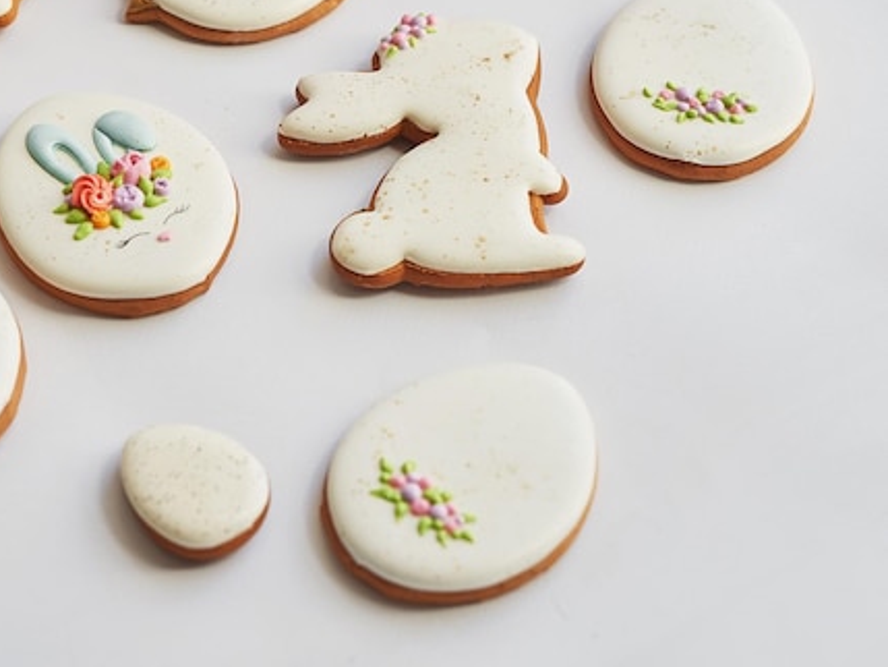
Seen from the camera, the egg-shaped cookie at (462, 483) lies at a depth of 64 cm.
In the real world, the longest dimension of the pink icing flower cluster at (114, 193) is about 3 cm.
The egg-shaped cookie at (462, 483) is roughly 7 cm across.
